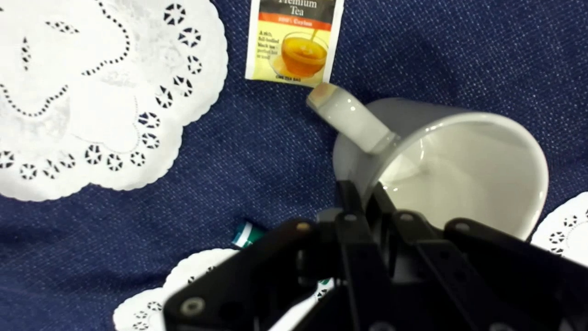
What depth does the camera see the spot at <566, 88> at?
The camera is 240 mm from the spot at <566, 88>.
Is a mug in the frame? Answer yes or no.
yes
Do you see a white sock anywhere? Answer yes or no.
no
What's the z-distance of the spot at <516, 179> from the camera?
That's 165 mm.
